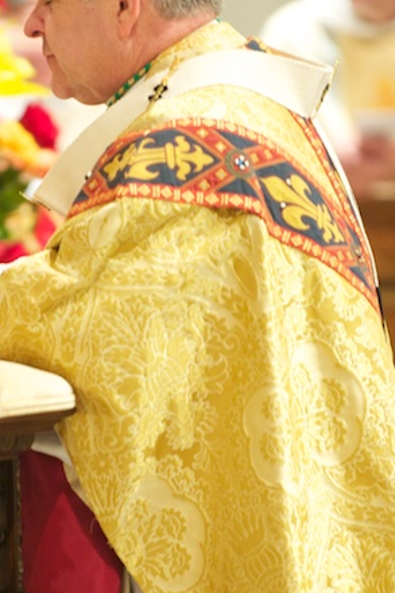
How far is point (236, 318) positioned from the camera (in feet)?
13.8

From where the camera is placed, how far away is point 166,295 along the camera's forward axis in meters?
4.15

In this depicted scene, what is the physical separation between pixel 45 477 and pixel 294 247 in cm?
41

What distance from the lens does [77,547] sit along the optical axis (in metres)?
4.24

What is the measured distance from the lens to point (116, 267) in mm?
4142

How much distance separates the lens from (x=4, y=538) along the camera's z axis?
4.71 meters

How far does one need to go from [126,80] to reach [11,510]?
1.92 ft

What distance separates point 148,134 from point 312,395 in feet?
1.19

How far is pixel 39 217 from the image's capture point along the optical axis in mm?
7185

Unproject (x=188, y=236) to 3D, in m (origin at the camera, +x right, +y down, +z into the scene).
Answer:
(-0.01, -0.07, 4.19)

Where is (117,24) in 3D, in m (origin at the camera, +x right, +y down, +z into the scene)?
(-0.10, -0.34, 4.47)

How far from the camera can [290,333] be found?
4.22 m

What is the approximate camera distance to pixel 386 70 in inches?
553

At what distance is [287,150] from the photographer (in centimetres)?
439

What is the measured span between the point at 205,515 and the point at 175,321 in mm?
233

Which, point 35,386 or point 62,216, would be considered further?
point 62,216

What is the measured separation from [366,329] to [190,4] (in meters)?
0.49

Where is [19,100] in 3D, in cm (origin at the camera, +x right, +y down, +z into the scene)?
(-43, -48, 878)

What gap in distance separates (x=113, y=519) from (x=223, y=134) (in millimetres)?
477
